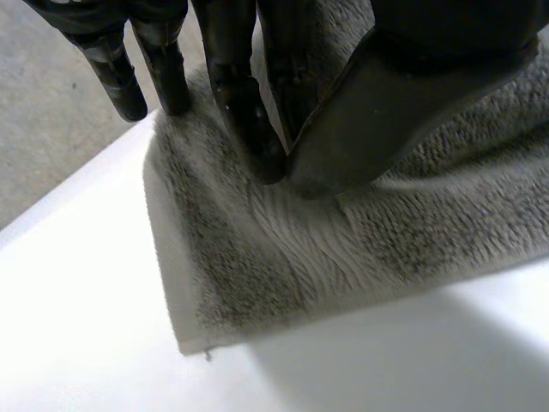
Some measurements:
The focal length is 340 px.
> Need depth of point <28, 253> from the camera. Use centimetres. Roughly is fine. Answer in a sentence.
The range from the camera to point <28, 253> is 38 cm.
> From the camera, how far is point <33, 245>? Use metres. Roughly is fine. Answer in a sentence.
The range from the camera to point <33, 245> is 0.39 m.
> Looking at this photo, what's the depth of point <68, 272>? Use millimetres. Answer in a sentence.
Point <68, 272> lies at roughly 287 mm from the camera.
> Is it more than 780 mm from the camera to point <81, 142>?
no
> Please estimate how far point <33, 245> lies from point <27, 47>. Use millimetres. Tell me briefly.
Straight-line distance, point <33, 245> to point <27, 47>: 300 mm.
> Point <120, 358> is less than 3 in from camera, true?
no
